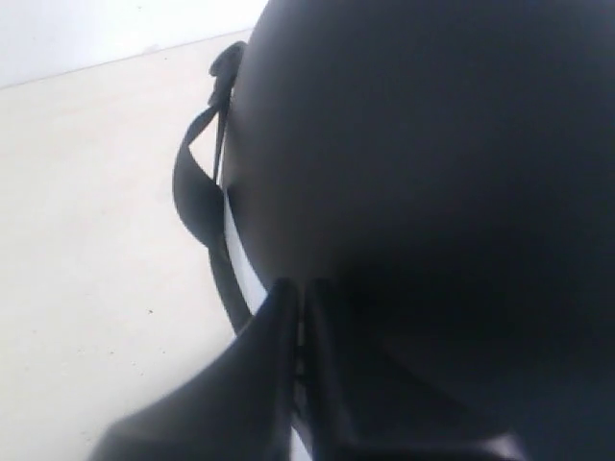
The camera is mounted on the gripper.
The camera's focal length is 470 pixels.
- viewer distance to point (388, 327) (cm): 10.6
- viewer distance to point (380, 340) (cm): 10.8
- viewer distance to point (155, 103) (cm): 56.3
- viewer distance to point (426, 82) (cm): 9.2
